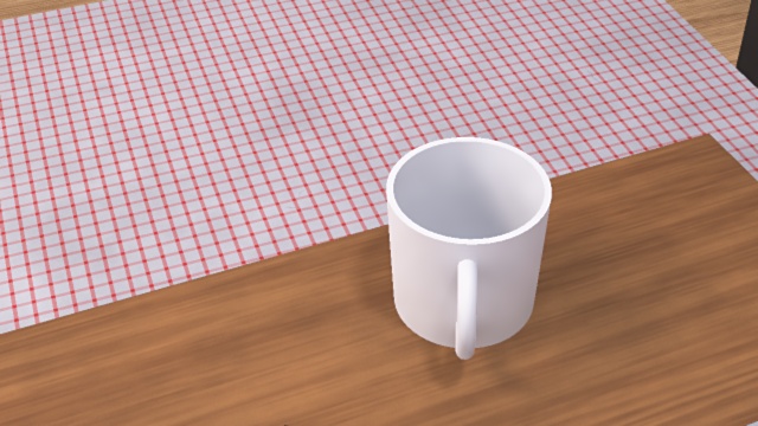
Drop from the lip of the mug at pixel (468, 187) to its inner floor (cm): 8
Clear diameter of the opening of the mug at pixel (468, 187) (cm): 8
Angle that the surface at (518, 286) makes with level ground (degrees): 88
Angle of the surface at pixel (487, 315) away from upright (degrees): 2
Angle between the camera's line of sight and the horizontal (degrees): 42
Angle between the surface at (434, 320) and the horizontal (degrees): 88
